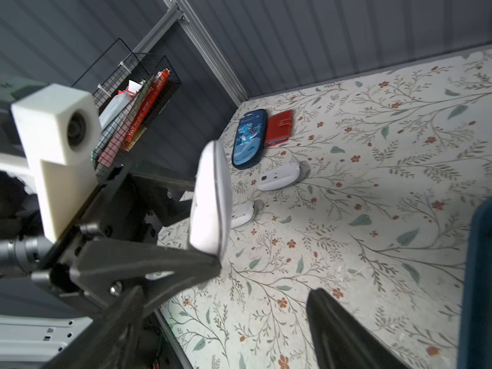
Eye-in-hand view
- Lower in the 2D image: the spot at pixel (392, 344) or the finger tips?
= the spot at pixel (392, 344)
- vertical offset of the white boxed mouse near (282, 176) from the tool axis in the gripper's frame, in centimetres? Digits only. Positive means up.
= -11.1
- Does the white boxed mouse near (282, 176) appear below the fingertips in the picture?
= no
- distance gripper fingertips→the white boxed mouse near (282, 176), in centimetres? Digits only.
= 39.7
